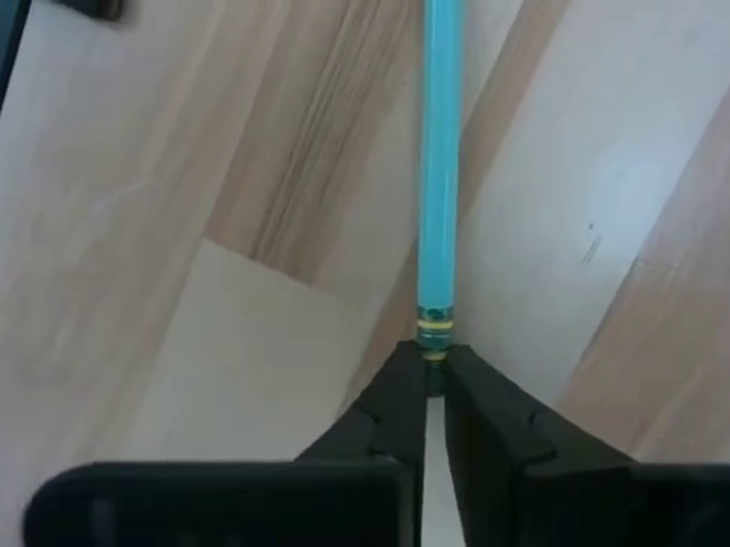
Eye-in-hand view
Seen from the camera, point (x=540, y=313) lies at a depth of 8.9 cm.
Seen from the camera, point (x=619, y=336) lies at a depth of 8.8 cm.
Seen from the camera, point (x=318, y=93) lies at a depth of 8.7 cm.
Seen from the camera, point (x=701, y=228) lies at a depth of 8.3 cm.
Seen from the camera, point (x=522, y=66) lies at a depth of 8.2 cm.
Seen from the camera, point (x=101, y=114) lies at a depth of 9.2 cm.
